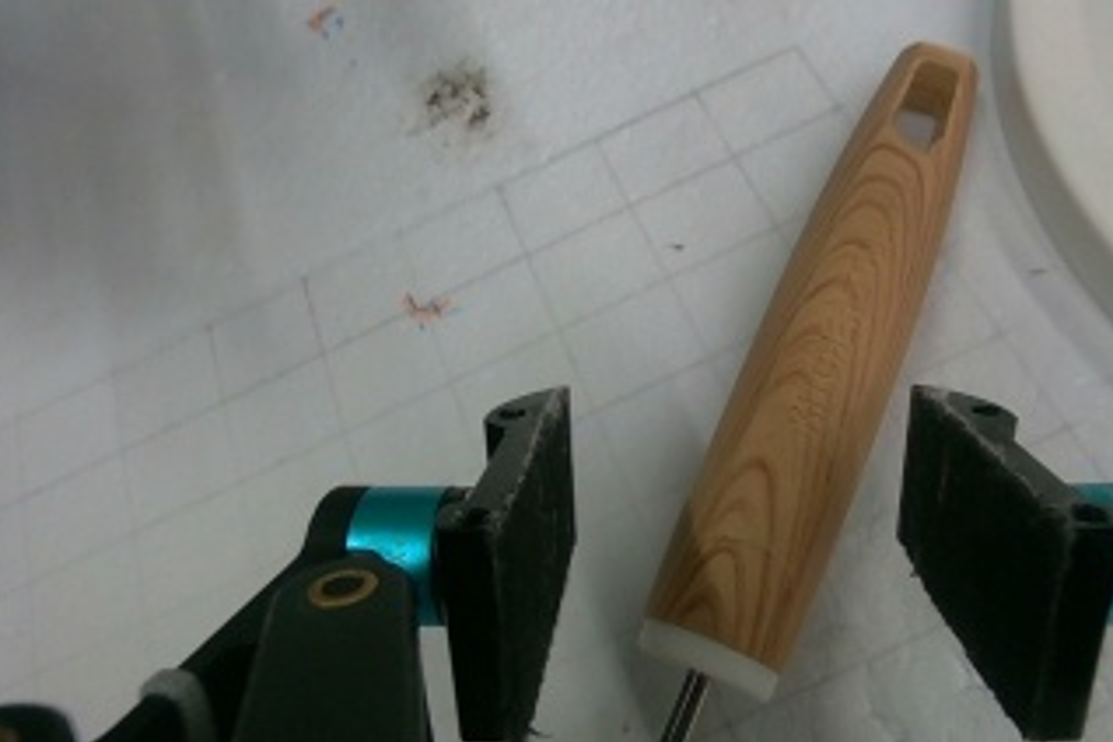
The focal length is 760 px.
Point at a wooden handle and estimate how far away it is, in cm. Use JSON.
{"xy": [768, 505], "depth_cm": 10.8}
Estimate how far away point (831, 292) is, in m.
0.122
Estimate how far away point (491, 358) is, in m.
0.151
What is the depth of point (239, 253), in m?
0.174
